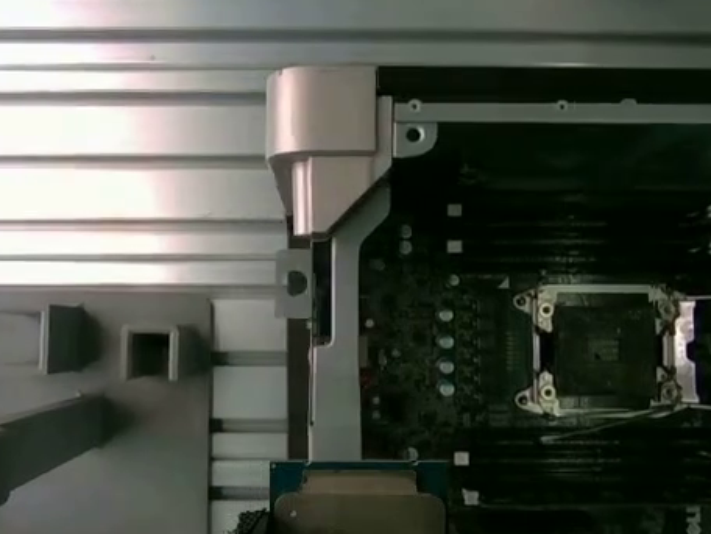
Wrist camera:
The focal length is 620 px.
**Find the distance between point (189, 216) and the camera. (Unit: millimetres) A rough figure will do.**
372

**Which is nearer in depth, point (315, 322) or point (604, 416)?**
point (315, 322)

**depth of point (423, 309)
(Unit: millimetres) A rough figure will do.**
354

**Can you tell how far point (229, 491) is from the camera (millimetres)? A rough figure will do.**
357

